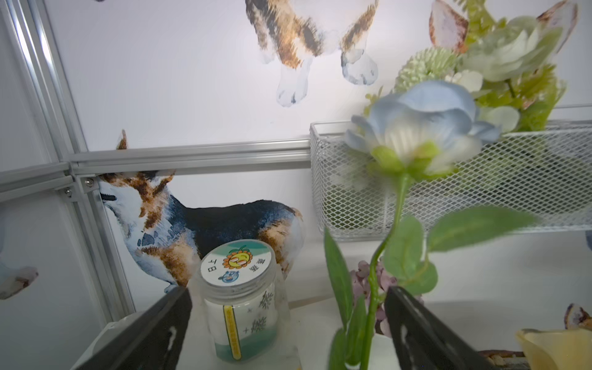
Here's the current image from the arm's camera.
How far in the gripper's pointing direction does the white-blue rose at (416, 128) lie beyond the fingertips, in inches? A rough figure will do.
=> about 3 inches
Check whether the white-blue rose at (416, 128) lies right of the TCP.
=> yep
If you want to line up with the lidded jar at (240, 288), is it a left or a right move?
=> left
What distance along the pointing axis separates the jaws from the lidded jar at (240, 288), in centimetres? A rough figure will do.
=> about 7 centimetres
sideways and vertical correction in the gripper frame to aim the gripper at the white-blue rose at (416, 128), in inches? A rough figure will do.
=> right: 3 inches; up: 2 inches
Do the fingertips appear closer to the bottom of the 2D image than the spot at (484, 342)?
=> nope
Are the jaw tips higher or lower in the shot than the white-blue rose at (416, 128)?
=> lower
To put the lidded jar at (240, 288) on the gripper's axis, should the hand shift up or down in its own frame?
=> down
